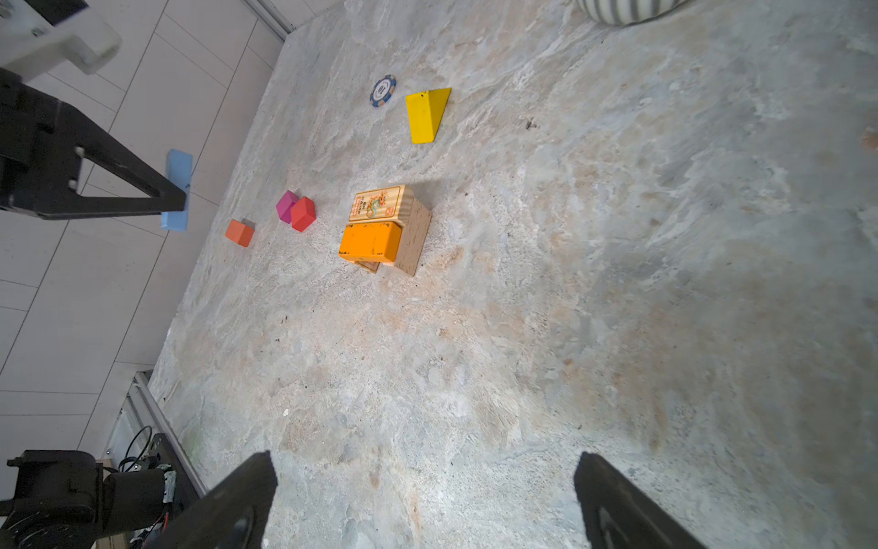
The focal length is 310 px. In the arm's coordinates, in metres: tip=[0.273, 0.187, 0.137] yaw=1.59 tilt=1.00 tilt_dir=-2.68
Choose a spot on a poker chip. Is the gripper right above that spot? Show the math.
Poker chip: pixel (385, 86)
Spot straight below the gripper: (531, 451)
Offset right in the image ~ -0.118 m
Offset up in the image ~ 0.381 m
Image right, in the arm's axes = (cos(yaw), sin(yaw)) = (cos(1.59), sin(1.59)) = (-0.019, 1.000)
Image up, in the arm's axes = (-sin(yaw), cos(yaw)) = (-1.000, -0.019)
Move = offset right * image right + offset up * image up = -0.118 * (-0.019, 1.000) + 0.381 * (-1.000, -0.019) = (-0.379, -0.125) m
New position = tip + move = (0.273, 0.187) + (-0.379, -0.125) = (-0.106, 0.062) m
Length of the move = sqrt((-0.379)**2 + (-0.125)**2) = 0.399 m
Lined up (within 0.02 m)? 0.399 >= 0.02, so no
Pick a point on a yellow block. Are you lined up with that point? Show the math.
Yellow block: pixel (425, 104)
Spot straight below the gripper: (531, 451)
Offset right in the image ~ -0.051 m
Offset up in the image ~ 0.285 m
Image right, in the arm's axes = (cos(yaw), sin(yaw)) = (cos(1.59), sin(1.59)) = (-0.019, 1.000)
Image up, in the arm's axes = (-sin(yaw), cos(yaw)) = (-1.000, -0.019)
Move = offset right * image right + offset up * image up = -0.051 * (-0.019, 1.000) + 0.285 * (-1.000, -0.019) = (-0.284, -0.056) m
New position = tip + move = (0.273, 0.187) + (-0.284, -0.056) = (-0.011, 0.131) m
Length of the move = sqrt((-0.284)**2 + (-0.056)**2) = 0.289 m
Lined up (within 0.02 m)? 0.289 >= 0.02, so no
